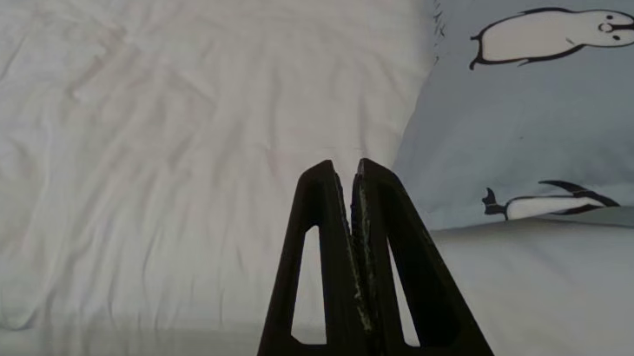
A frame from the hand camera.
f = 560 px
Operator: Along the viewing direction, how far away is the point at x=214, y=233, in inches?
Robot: 17.8
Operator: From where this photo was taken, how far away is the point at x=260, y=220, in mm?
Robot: 460
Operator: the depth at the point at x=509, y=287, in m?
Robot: 0.431
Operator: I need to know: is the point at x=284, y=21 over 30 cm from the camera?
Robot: yes
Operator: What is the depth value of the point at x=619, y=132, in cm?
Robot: 38.2
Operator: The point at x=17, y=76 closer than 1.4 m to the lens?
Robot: yes
